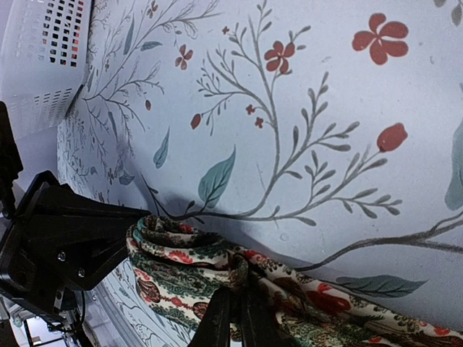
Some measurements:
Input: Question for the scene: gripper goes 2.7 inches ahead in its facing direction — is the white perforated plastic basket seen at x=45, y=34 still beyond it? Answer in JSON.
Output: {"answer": true}
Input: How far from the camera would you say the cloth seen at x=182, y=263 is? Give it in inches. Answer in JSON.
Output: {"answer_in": 3.7}
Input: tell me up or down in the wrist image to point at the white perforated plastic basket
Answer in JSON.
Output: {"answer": "up"}
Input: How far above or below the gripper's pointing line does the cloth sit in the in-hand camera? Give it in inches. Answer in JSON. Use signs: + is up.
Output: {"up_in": 0.5}
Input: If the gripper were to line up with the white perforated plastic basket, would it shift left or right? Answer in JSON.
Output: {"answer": "left"}
